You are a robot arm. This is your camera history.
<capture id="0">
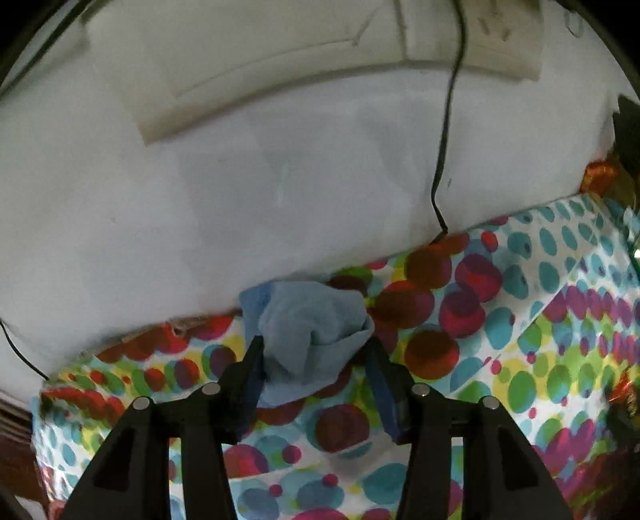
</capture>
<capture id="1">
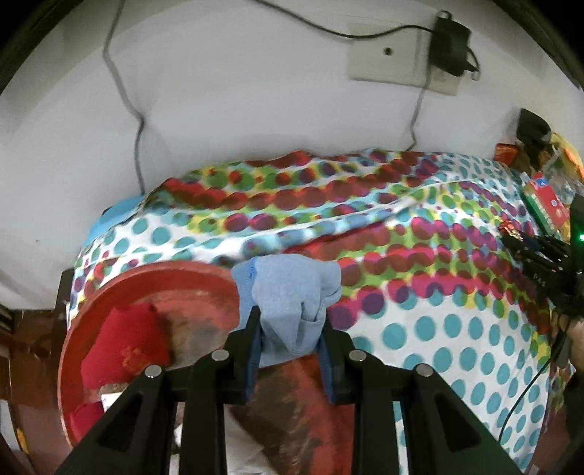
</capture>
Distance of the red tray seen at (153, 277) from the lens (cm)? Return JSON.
{"result_cm": 18.5}
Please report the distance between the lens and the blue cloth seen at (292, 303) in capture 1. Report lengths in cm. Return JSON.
{"result_cm": 10.1}
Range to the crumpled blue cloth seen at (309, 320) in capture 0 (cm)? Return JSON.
{"result_cm": 10.7}
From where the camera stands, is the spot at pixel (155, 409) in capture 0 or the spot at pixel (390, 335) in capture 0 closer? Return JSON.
{"result": "spot at pixel (155, 409) in capture 0"}
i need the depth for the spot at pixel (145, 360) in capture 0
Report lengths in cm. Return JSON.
{"result_cm": 13.3}
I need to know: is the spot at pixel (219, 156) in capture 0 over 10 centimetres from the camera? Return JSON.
{"result": false}
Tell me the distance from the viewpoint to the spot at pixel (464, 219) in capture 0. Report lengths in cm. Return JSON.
{"result_cm": 13.2}
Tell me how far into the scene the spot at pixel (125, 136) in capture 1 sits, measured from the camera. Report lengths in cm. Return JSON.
{"result_cm": 20.3}
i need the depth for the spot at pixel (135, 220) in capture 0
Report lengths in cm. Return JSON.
{"result_cm": 7.8}
